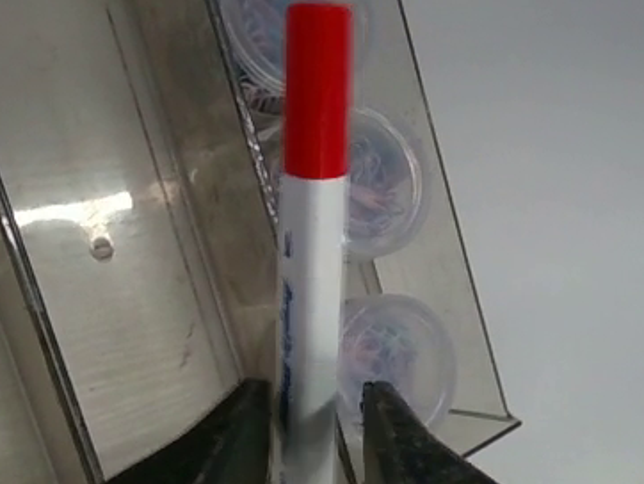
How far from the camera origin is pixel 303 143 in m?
0.129

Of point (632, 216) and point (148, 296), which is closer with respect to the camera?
point (148, 296)

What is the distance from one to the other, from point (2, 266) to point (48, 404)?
4.9 cm

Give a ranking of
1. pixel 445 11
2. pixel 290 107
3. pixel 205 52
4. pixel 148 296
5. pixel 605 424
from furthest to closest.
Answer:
pixel 605 424, pixel 445 11, pixel 148 296, pixel 205 52, pixel 290 107

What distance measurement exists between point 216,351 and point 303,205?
6.01 inches

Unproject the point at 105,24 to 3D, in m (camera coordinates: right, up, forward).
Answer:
(-0.080, 0.080, 0.268)

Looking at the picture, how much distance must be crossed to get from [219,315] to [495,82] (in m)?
0.198

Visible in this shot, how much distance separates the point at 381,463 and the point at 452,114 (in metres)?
0.278

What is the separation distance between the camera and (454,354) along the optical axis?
0.266m

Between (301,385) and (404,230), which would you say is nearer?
(301,385)

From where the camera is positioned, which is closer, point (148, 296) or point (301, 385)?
point (301, 385)

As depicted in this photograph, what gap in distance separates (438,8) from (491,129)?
65 millimetres

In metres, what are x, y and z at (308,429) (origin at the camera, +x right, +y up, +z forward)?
(-0.003, -0.039, 0.142)

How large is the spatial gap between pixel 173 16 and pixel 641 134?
0.315 m

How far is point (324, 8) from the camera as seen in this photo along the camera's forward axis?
12.1 centimetres

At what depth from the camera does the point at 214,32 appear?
0.229 metres

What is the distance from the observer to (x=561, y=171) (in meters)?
0.394

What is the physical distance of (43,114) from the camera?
25.1cm

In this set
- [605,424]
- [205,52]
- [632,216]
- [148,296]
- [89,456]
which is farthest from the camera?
[632,216]

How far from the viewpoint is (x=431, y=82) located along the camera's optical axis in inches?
13.70

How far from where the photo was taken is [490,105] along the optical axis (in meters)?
0.368

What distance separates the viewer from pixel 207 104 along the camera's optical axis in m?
0.246

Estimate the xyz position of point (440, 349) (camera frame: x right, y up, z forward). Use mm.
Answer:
(45, -41, 264)
